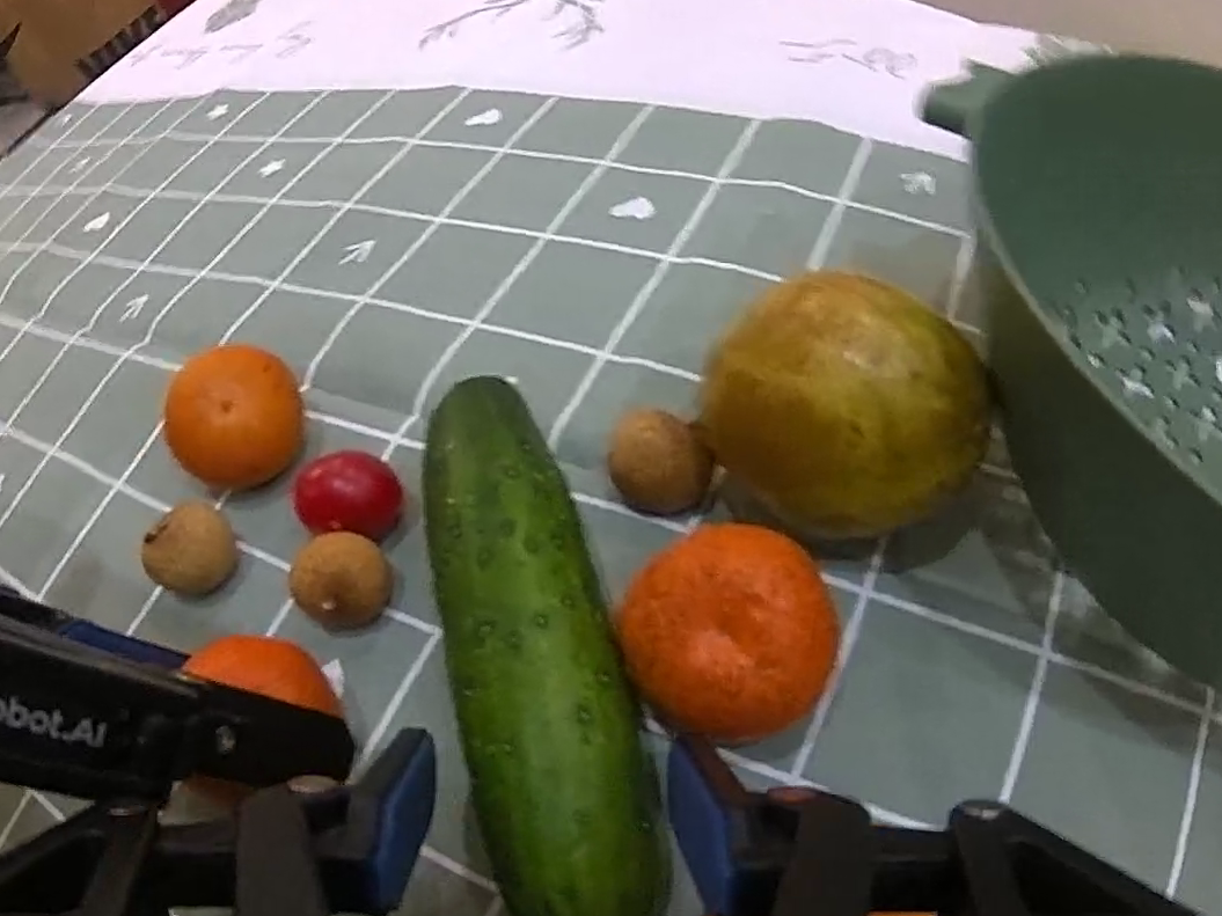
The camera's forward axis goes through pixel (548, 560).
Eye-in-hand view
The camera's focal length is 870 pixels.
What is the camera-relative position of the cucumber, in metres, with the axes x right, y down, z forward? (0.003, 0.047, 0.164)
